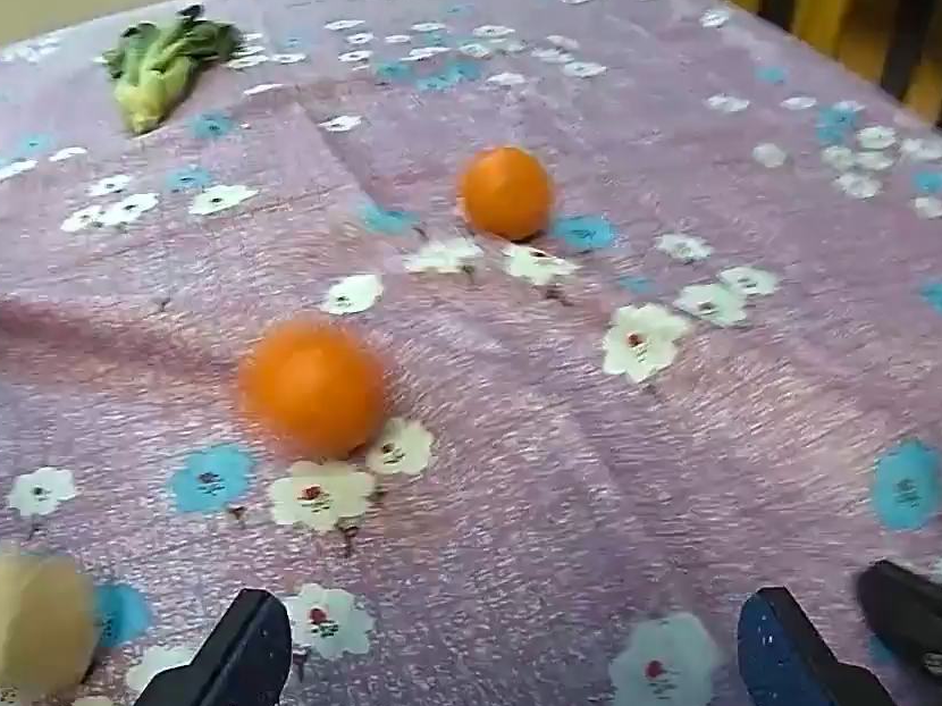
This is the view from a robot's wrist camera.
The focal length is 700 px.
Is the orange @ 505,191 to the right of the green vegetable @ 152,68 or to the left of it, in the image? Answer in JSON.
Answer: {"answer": "right"}
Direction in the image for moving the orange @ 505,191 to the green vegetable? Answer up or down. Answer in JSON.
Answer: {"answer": "up"}
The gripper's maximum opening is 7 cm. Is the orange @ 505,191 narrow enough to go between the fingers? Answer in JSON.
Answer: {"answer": true}
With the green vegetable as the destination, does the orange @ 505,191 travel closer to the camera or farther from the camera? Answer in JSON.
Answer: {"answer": "farther"}
